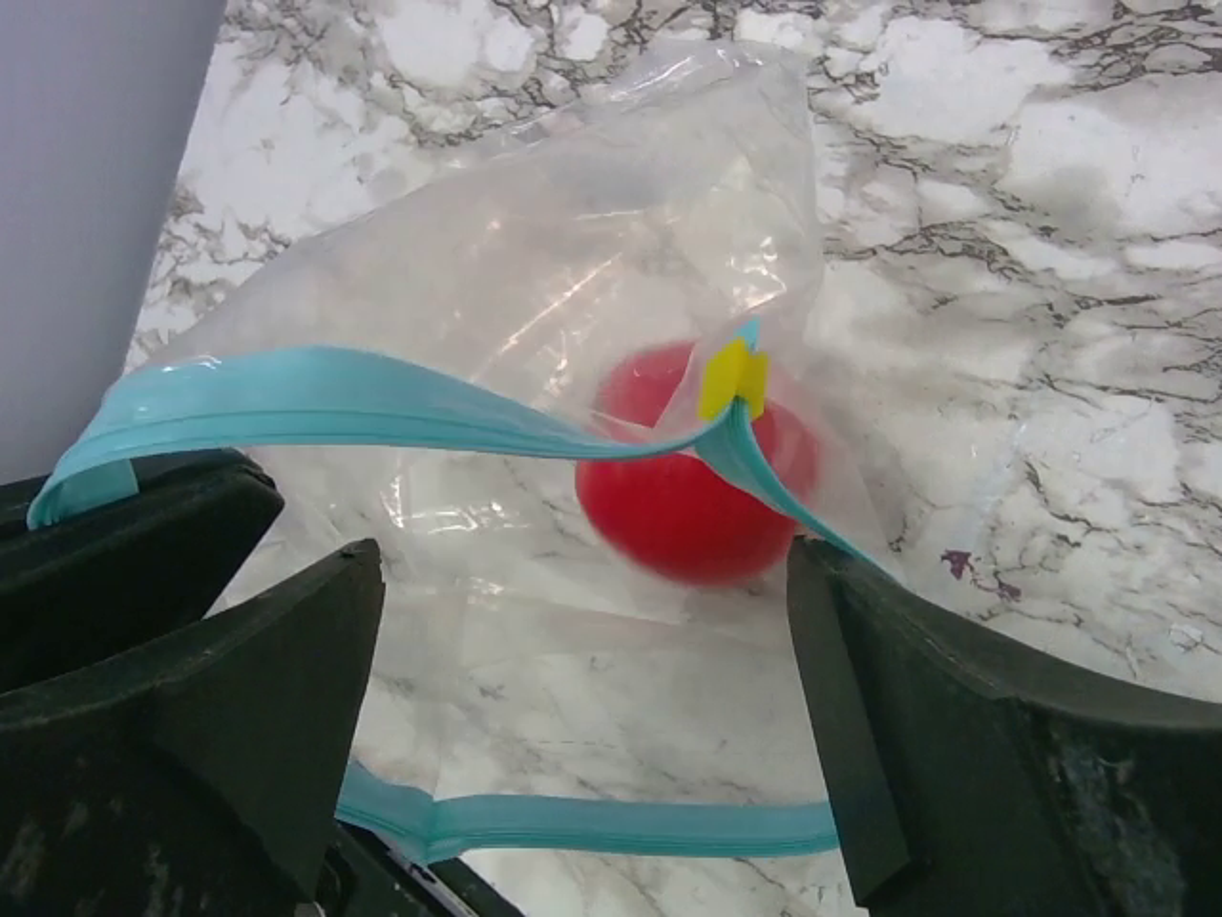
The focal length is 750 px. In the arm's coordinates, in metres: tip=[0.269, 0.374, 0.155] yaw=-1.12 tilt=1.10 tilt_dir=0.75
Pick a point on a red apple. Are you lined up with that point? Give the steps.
Red apple: pixel (732, 535)
Going straight down, the gripper lands at: (735, 564)
Gap right in the picture ≈ 0.001 m
Gap up in the picture ≈ 0.009 m
Picture right, in the arm's axes = (cos(yaw), sin(yaw)) = (cos(-1.12), sin(-1.12)) = (0.436, -0.900)
Picture up, in the arm's axes = (-sin(yaw), cos(yaw)) = (0.900, 0.436)
Move = gap right × picture right + gap up × picture up = 0.001 × (0.436, -0.900) + 0.009 × (0.900, 0.436) = (0.009, 0.003) m
Goal = tip + move = (0.269, 0.374) + (0.009, 0.003) = (0.278, 0.377) m
Length of the move = √(0.009² + 0.003²) = 0.009 m
Lined up (within 0.02 m)? 0.009 < 0.02, so yes
